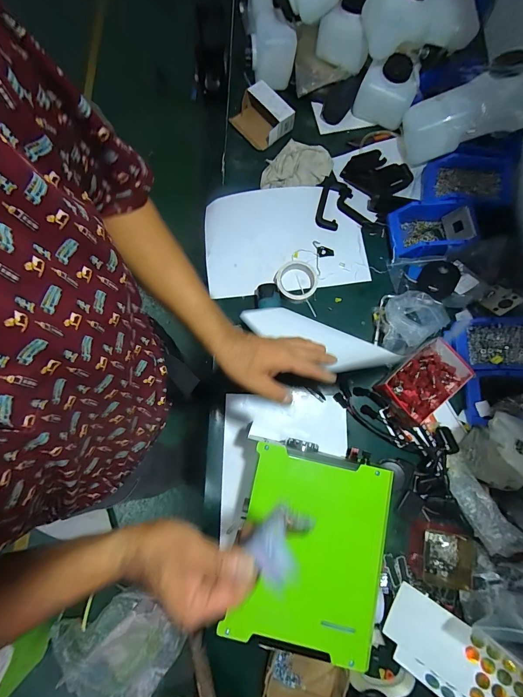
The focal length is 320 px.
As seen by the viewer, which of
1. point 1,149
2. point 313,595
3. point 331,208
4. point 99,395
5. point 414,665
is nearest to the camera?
point 1,149

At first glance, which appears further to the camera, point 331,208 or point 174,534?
point 331,208

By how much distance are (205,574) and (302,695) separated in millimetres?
539

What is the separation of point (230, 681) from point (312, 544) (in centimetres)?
37.3

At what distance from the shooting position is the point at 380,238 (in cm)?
81.1

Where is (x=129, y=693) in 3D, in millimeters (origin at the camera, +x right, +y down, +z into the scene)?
(-415, 1087, 1014)

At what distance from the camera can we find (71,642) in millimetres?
995

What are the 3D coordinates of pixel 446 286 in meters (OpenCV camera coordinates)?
(0.438, -0.146, 0.760)

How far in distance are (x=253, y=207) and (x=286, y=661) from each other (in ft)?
3.17

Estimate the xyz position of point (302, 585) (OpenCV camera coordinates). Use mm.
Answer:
(68, 390, 529)

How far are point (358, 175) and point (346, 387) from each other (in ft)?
1.77

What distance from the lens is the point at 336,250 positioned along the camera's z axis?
0.79m

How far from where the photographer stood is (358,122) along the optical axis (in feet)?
2.82

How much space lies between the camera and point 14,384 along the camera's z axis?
0.21 meters

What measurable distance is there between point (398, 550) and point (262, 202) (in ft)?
2.73

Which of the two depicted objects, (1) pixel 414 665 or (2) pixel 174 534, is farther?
(1) pixel 414 665

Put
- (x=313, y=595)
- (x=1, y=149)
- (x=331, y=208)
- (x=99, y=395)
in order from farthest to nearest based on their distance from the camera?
(x=331, y=208)
(x=313, y=595)
(x=99, y=395)
(x=1, y=149)

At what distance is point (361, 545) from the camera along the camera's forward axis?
545 millimetres

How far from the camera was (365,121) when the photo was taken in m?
0.85

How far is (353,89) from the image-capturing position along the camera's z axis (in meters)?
0.81

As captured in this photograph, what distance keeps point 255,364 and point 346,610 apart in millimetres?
433

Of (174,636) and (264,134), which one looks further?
(174,636)

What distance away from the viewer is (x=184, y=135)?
172.8 cm
